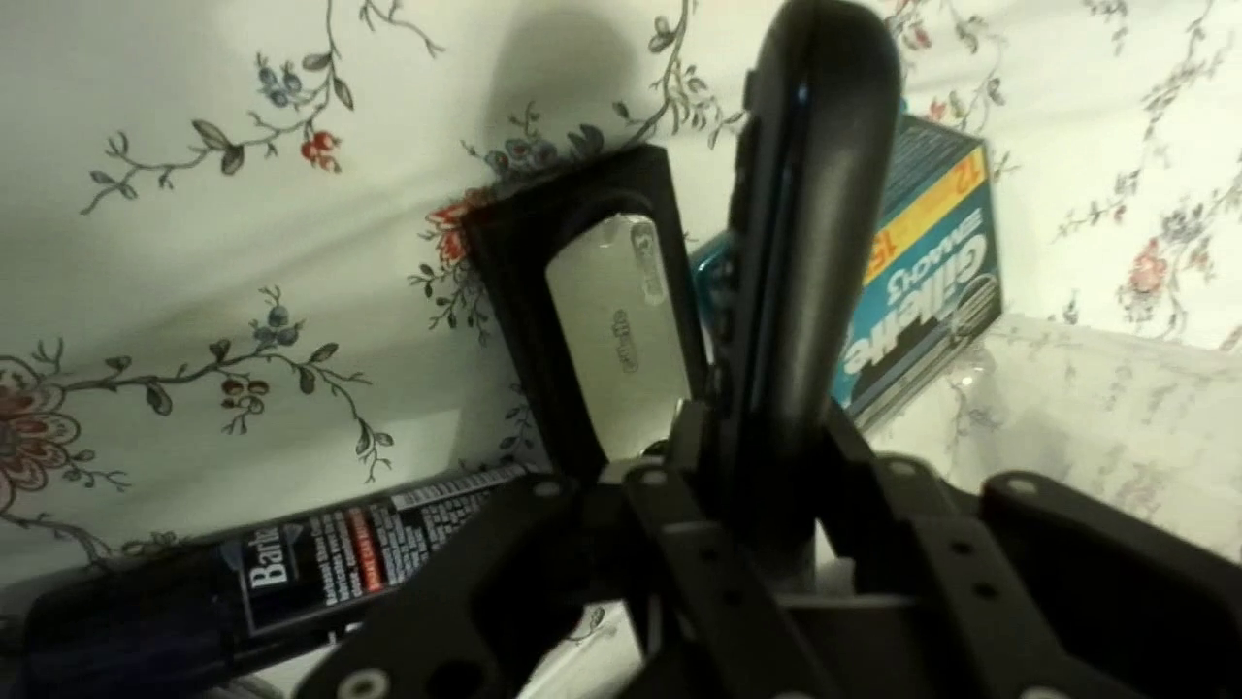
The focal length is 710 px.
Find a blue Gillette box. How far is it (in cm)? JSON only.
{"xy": [929, 302], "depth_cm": 23.9}
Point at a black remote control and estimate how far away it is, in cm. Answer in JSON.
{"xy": [826, 76], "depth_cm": 12.4}
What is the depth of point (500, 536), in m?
0.108
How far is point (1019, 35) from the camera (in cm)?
25.1
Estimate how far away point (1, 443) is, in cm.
15.8
